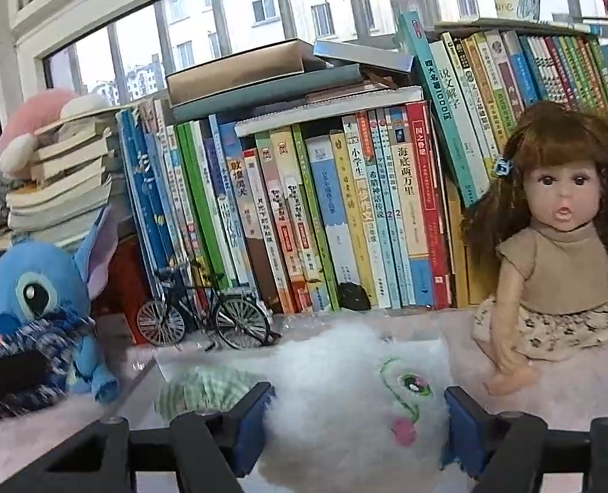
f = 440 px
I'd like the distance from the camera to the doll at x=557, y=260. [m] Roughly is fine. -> Approximately 0.33 m.
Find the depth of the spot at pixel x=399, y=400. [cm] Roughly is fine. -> The spot at pixel x=399, y=400 sits about 12 cm away.
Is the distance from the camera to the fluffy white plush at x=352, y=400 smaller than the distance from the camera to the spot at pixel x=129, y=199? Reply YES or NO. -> YES
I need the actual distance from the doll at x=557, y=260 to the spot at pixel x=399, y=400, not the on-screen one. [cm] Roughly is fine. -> Close to 29 cm.
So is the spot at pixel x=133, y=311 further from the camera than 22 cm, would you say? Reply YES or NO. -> YES
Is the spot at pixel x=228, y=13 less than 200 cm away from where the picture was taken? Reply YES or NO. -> YES
